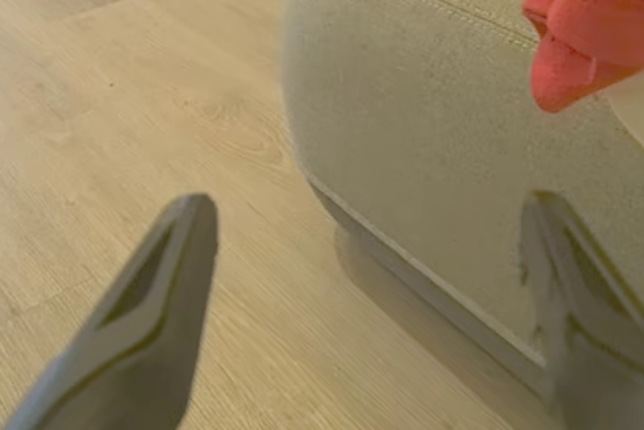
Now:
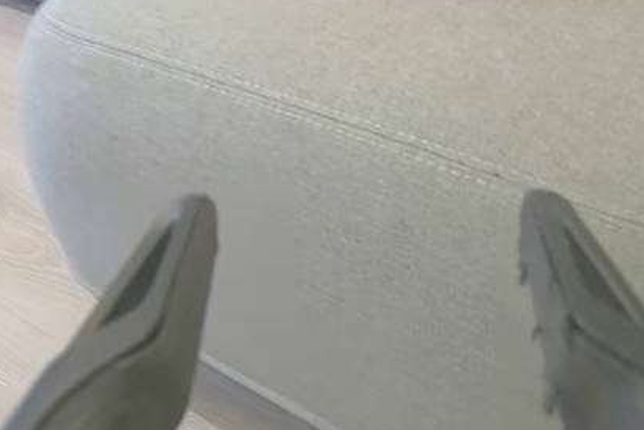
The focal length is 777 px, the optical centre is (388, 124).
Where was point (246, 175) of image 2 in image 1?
[470, 88]
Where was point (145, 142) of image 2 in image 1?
[388, 52]
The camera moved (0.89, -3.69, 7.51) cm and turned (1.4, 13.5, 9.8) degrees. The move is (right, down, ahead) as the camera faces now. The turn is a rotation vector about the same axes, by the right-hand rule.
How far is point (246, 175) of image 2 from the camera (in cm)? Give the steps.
Same point in image 1: (470, 88)
Lens distortion: small
Without the rotation = (470, 88) rotated by (-1.4, -13.5, -9.8) degrees = (281, 109)
Parallax in y = 109 − 175 = -66 px
Pixels from centre = 109 − 124 = -15 px
Depth = (focal length × move down − pixels from centre × move ahead) ÷ parallax = (777 × (-3.69) − (-15) × 7.51) ÷ (-66) = (-2867.13 − (-112.65)) ÷ (-66) = -2754.48 ÷ (-66) = 41.7 cm
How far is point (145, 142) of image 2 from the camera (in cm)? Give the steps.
Same point in image 1: (388, 52)
Lens distortion: small
Without the rotation = (388, 52) rotated by (-1.4, -13.5, -9.8) degrees = (191, 86)
Parallax in y = 86 − 142 = -56 px
Pixels from centre = 86 − 124 = -38 px
Depth = (focal length × move down − pixels from centre × move ahead) ÷ parallax = (777 × (-3.69) − (-38) × 7.51) ÷ (-56) = (-2867.13 − (-285.38)) ÷ (-56) = -2581.75 ÷ (-56) = 46.1 cm
